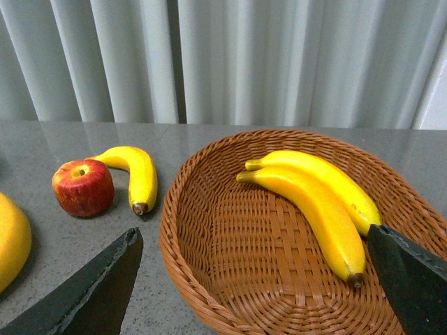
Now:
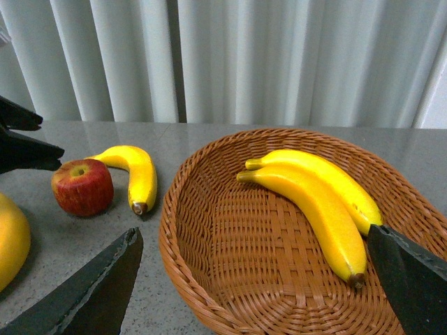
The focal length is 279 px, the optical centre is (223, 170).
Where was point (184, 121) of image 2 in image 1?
[184, 121]
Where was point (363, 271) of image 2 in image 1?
[362, 271]
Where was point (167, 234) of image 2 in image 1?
[167, 234]
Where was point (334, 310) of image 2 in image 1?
[334, 310]
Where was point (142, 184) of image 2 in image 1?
[143, 185]
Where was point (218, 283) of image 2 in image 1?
[219, 283]
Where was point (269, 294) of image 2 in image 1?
[268, 294]
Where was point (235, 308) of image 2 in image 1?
[235, 308]
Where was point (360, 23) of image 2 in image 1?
[359, 24]
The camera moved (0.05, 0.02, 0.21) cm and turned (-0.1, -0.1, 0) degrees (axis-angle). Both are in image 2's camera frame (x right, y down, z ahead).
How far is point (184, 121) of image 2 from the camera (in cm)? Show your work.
In image 1: (184, 121)
Lens distortion: small
Without the rotation = (184, 121) rotated by (0.1, 0.1, 0) degrees = (184, 121)
Shift in x = 184 − 184 = 0 px, too small to triangulate
Estimated depth ≈ 66.9 cm
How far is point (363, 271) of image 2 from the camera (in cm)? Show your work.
In image 1: (362, 271)
Lens distortion: small
Without the rotation = (362, 271) rotated by (0.1, 0.1, 0) degrees = (363, 271)
Shift in x = 363 − 363 = 0 px, too small to triangulate
Estimated depth ≈ 24.0 cm
